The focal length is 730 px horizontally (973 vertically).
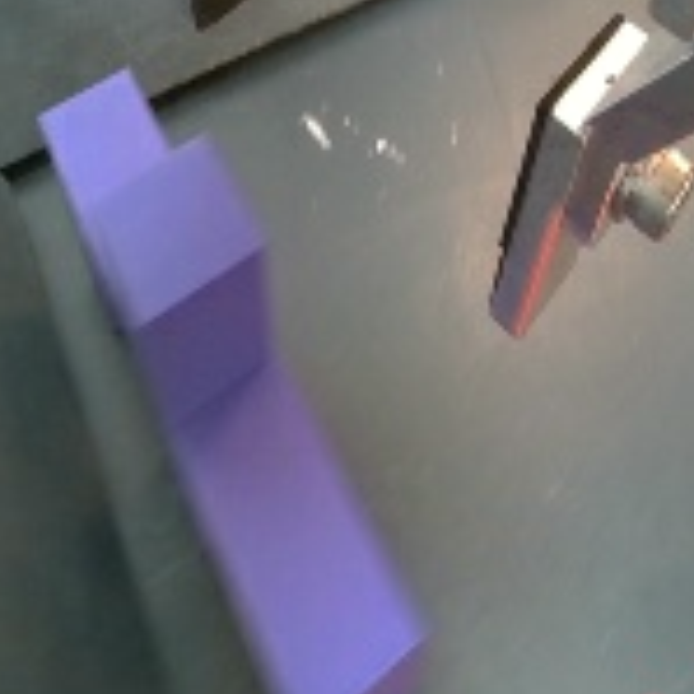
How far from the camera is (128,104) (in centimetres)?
21.6

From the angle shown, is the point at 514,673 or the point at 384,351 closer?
the point at 514,673

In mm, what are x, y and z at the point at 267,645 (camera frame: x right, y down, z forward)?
(-17, 47, 157)

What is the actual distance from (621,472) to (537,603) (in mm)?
46

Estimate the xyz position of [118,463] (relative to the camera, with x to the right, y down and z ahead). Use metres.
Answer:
(-0.077, 0.029, 0.244)

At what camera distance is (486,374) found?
260 millimetres

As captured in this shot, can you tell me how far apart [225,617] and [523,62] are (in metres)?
0.217

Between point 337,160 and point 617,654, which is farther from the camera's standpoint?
point 337,160

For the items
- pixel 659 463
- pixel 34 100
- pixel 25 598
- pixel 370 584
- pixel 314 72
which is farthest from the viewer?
pixel 314 72

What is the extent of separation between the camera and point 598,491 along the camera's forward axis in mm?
245

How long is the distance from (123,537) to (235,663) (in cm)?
4.7

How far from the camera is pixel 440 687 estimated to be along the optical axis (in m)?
0.220

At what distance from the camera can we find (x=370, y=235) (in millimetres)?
283

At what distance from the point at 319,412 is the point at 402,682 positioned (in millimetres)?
89

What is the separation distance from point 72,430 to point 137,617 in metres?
0.051

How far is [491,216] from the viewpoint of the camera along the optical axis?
0.943 ft

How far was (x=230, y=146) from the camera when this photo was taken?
0.979 feet

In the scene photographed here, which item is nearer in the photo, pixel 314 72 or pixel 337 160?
pixel 337 160

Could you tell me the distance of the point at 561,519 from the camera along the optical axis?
0.791 feet

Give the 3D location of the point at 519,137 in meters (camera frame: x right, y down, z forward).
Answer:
(0.072, -0.066, 0.305)

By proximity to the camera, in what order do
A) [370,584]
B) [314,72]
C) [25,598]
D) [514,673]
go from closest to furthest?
[370,584] → [25,598] → [514,673] → [314,72]

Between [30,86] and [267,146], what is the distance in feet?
0.319

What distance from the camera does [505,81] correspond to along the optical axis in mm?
317
